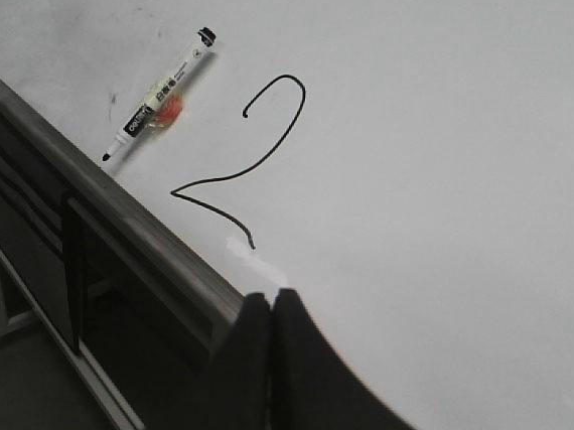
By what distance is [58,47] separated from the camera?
528 mm

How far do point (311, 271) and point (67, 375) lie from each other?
1104mm

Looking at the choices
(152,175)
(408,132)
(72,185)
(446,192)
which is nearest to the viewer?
(446,192)

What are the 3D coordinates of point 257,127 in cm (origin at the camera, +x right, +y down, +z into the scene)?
(-2.2, -6.6, 36.8)

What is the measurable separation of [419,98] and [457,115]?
2.8 cm

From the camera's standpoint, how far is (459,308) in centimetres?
26.7

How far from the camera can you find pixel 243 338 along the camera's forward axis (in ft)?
0.29

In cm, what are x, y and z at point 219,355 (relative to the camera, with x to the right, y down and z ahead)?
(-1.1, 2.4, 8.4)

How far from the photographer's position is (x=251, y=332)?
0.301 ft

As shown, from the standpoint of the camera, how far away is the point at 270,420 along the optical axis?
10.2 centimetres

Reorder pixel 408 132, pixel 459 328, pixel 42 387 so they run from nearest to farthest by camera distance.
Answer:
pixel 459 328, pixel 408 132, pixel 42 387

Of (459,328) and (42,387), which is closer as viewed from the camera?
(459,328)

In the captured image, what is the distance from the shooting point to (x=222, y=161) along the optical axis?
37.2 centimetres

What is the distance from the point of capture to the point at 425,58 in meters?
0.33

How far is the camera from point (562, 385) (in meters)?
0.24

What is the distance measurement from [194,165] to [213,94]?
0.06 metres

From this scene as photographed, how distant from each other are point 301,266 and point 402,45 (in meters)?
0.17

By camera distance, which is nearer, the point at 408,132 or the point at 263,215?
the point at 408,132

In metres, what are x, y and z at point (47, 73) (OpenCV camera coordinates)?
(-0.255, -0.152, 0.520)

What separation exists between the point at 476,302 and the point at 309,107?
17.3cm

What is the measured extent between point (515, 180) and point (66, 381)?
119.9 centimetres

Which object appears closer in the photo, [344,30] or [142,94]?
[344,30]

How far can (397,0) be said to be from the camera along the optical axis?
35.1 cm
